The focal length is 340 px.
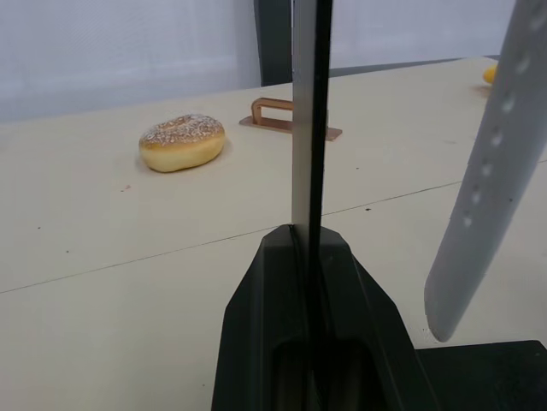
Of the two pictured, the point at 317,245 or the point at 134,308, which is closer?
the point at 317,245

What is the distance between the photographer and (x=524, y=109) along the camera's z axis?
70mm

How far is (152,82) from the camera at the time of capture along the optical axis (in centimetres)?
69.7

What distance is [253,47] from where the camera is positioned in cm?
73.2

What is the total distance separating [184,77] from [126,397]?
0.68m

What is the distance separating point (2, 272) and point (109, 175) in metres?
0.14

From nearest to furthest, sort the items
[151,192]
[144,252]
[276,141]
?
[144,252] → [151,192] → [276,141]

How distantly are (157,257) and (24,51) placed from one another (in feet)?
2.01

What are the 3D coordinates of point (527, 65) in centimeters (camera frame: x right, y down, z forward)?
(5.3, -2.8, 6.7)

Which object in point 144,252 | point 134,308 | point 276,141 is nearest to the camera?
point 134,308

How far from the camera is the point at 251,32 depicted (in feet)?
2.35

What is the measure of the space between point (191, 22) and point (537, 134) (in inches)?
28.66

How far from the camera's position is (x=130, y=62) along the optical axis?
665 millimetres

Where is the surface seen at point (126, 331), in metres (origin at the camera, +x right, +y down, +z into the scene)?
(-0.078, 0.069, 0.178)

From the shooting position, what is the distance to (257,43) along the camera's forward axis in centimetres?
72.9

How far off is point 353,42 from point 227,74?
333mm

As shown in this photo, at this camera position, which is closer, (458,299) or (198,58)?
(458,299)

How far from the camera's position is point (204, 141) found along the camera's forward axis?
0.34m

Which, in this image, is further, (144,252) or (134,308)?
(144,252)

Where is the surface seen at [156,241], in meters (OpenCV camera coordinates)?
(-0.084, 0.028, 0.245)

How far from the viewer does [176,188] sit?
31.0 cm

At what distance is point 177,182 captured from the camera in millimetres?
320

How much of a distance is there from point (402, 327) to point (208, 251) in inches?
7.31
